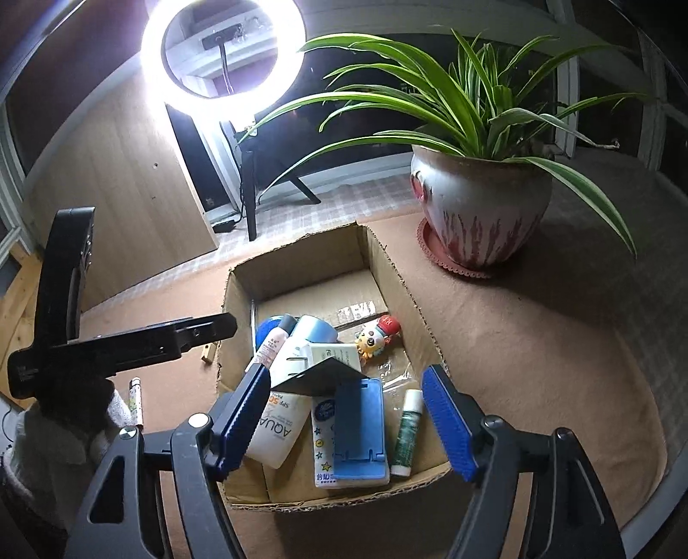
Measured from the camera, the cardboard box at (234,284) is 11.2 in away.
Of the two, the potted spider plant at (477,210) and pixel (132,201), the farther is pixel (132,201).
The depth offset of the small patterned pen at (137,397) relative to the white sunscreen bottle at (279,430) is 2.9 in.
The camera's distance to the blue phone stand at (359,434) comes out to 6.6 in.
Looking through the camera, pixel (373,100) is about 6.1 in away.
